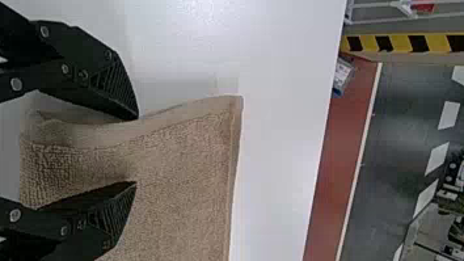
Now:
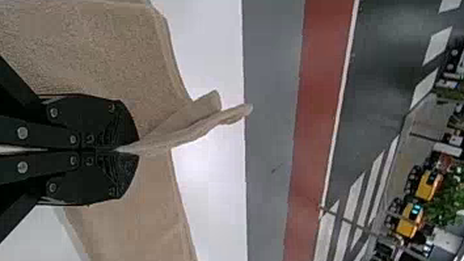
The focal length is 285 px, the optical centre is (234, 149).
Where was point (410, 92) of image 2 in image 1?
[414, 201]
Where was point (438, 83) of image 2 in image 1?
[438, 193]
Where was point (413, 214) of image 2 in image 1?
out of view
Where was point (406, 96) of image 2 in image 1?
[410, 205]
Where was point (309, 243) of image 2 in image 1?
out of view
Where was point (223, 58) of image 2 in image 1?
[293, 231]
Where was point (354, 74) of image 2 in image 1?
[363, 181]
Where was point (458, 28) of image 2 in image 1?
[453, 143]
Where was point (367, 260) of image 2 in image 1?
out of view
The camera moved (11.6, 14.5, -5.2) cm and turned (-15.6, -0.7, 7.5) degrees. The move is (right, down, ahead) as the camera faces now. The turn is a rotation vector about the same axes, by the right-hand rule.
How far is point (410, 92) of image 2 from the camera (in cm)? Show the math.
Same point in image 1: (414, 201)
Lens distortion: small
Corrected for the turn = (414, 201) rotated by (15.6, 0.7, -7.5) degrees = (419, 99)
Shift in x = 419 − 410 = 9 px, too small to triangulate
Estimated depth ≈ 536.5 cm
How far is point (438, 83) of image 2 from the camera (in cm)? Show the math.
Same point in image 1: (438, 193)
Lens distortion: small
Corrected for the turn = (438, 193) rotated by (15.6, 0.7, -7.5) degrees = (444, 87)
Shift in x = 444 − 438 = 6 px, too small to triangulate
Estimated depth ≈ 725.5 cm
